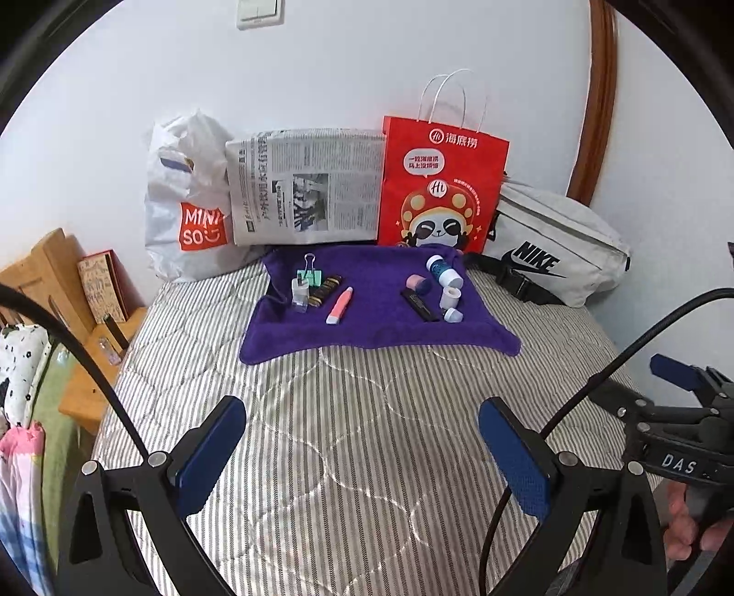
> What is the direct line distance between the folded newspaper at pixel (305, 187) and the blue-white jar at pixel (444, 269)?
[a] 7.7in
[b] 10.8in
[b]
> I'm checking: the red paper bag at pixel (440, 184) further than 9in from the camera?
[a] Yes
[b] No
[a]
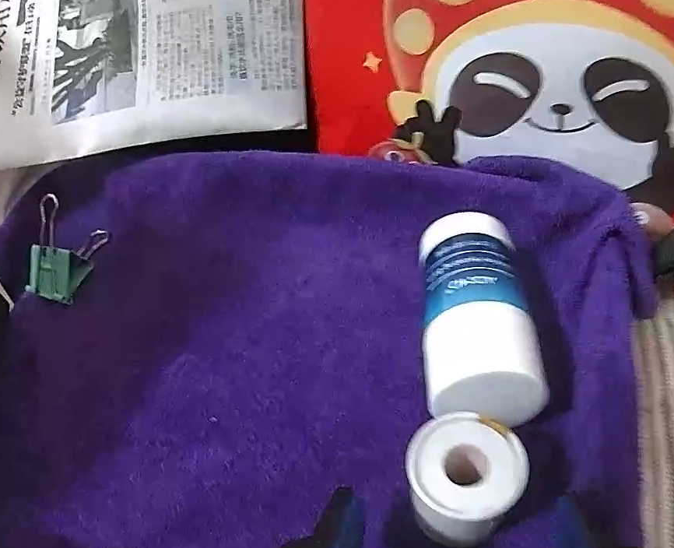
> What is the direct line distance between the bottle at pixel (479, 317) and the white spool at pixel (467, 476)?
[a] 3.4in
[b] 1.9in
[c] 11.1in
[d] 6.1in
[b]
> I'm checking: the bottle at pixel (479, 317) further than 3in from the camera?
[a] Yes
[b] No
[a]
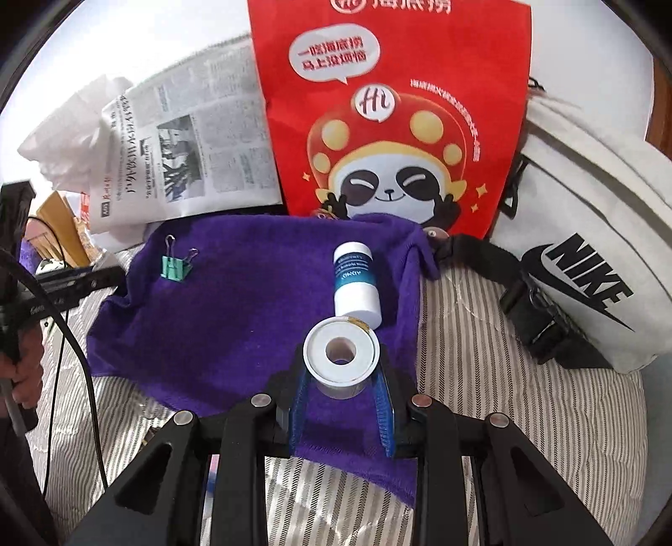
> What is the direct line distance between the bottle at pixel (357, 284) and the point at (387, 434)?
[a] 5.5in
[b] 2.7in
[c] 7.8in
[d] 3.9in
[a]
> I'm checking: the clip at pixel (174, 267) further than 24in from the camera?
[a] Yes
[b] No
[b]
